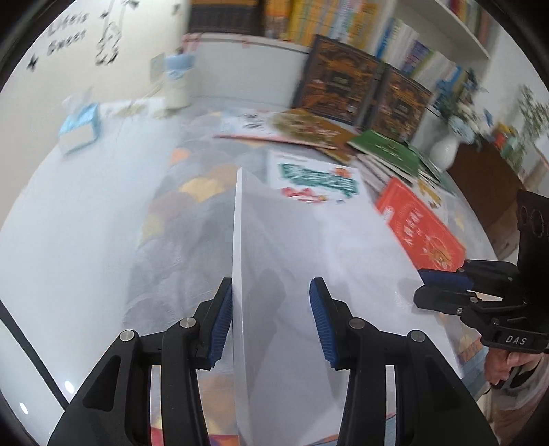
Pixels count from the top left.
1. From the camera's point of view, is the spot at pixel (194, 148) more than 10 centimeters away? Write 1 for yes and 0 for no.
1
2. So how far away from us is the spot at pixel (209, 70) in this picture in centimetres? A rough figure will do.
40
3. distance from camera to the spot at pixel (144, 148) in centimetres? A rough figure will do.
31
4. Measure the spot at pixel (225, 145) to the spot at pixel (209, 70), straight line. Measure in centimetres. A rough figure will do.
27
5. At what distance from the camera does the spot at pixel (225, 145) appear in centimetres? A rough figure will do.
34
